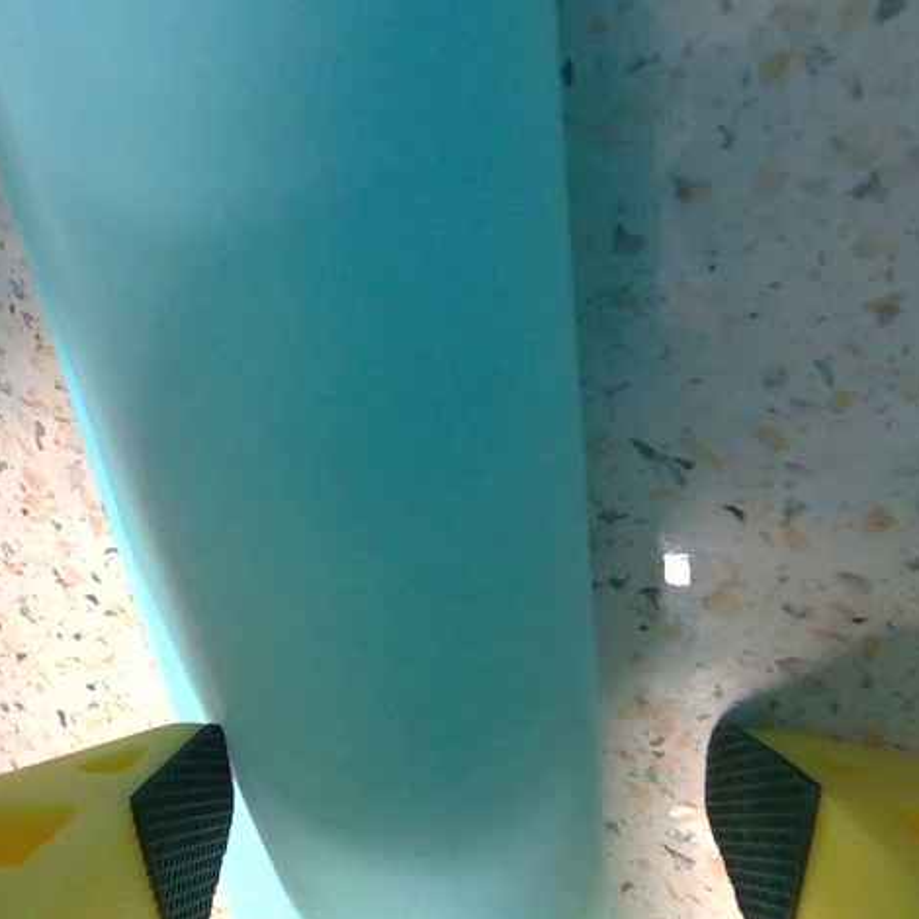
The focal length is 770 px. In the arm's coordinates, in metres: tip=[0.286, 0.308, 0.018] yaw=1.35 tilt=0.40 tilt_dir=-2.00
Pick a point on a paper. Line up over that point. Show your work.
Paper: at (403, 431)
Going straight down, the gripper lands at: (475, 761)
Error right in the picture ≈ -0.003 m
Error up in the picture ≈ 0.045 m
Picture right, in the arm's axes = (cos(yaw), sin(yaw)) = (cos(1.35), sin(1.35)) = (0.219, 0.976)
Picture up, in the arm's axes = (-sin(yaw), cos(yaw)) = (-0.976, 0.219)
Move = error right × picture right + error up × picture up = -0.003 × (0.219, 0.976) + 0.045 × (-0.976, 0.219) = (-0.045, 0.007) m
New position = tip + move = (0.286, 0.308) + (-0.045, 0.007) = (0.241, 0.315) m
Length of the move = √((-0.045)² + 0.007²) = 0.046 m
Lined up before moving (within 0.02 m)? 0.046 ≥ 0.02, so no
